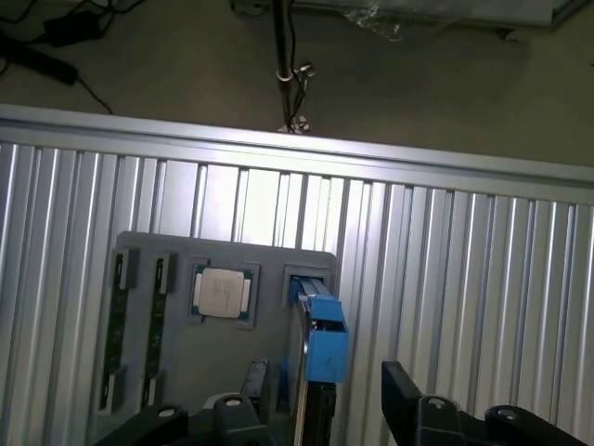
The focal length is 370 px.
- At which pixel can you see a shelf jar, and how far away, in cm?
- I don't see the shelf jar anywhere in the frame.
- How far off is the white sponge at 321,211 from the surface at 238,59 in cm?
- I can't answer that: there isn't a white sponge in the photo.
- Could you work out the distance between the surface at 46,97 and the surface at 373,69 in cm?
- 106.9 cm.
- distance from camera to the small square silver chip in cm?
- 32.1 cm.
